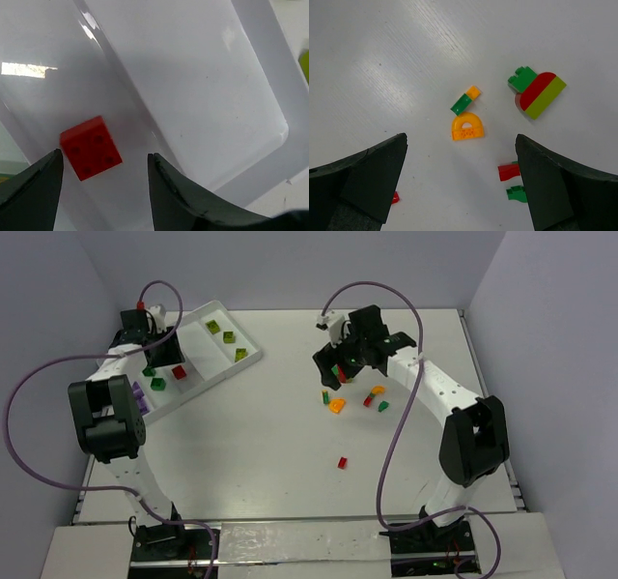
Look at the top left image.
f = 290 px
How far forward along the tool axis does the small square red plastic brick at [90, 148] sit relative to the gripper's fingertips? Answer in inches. 0.9 inches
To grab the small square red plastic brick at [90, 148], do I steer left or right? left
